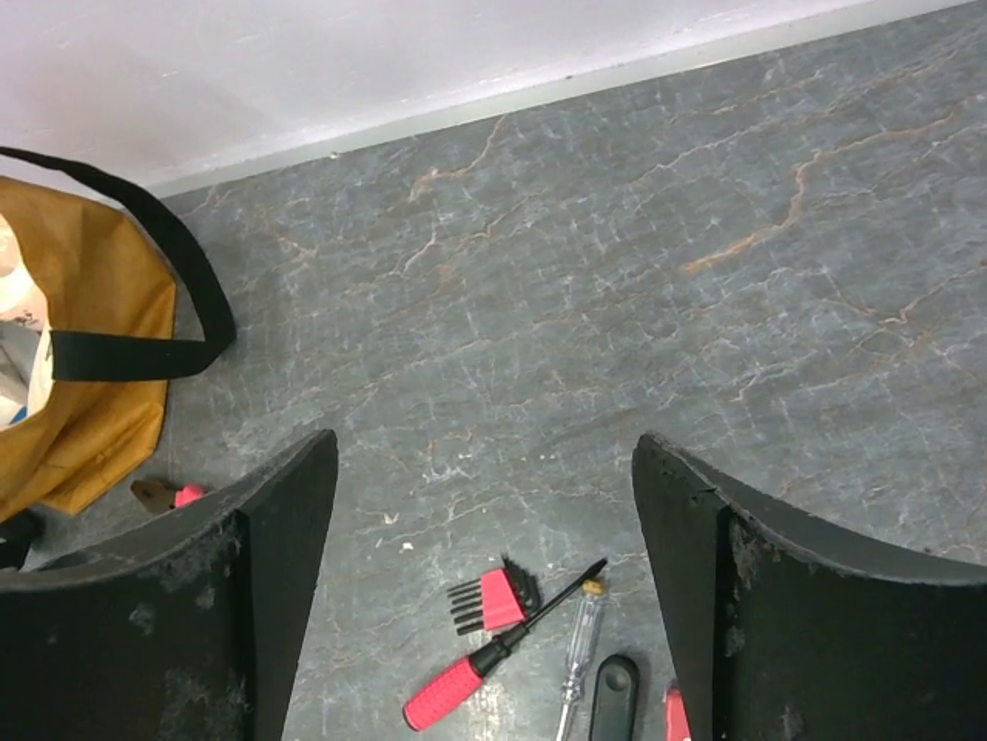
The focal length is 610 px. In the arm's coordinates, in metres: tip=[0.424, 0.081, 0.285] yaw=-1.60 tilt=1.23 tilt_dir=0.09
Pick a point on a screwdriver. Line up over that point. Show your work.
Screwdriver: at (457, 680)
Going straight down, the gripper lands at: (622, 525)
Error right in the picture ≈ -0.108 m
Error up in the picture ≈ -0.091 m
Picture right, in the arm's axes = (cos(yaw), sin(yaw)) = (cos(-1.60), sin(-1.60)) = (-0.029, -1.000)
Picture up, in the arm's axes = (-sin(yaw), cos(yaw)) = (1.000, -0.029)
Move = error right × picture right + error up × picture up = -0.108 × (-0.029, -1.000) + (-0.091) × (1.000, -0.029) = (-0.088, 0.111) m
Target = tip + move = (0.424, 0.081) + (-0.088, 0.111) = (0.336, 0.192) m
Distance to move = √((-0.088)² + 0.111²) = 0.142 m
Lined up to begin with (within 0.02 m)? 0.142 ≥ 0.02, so no
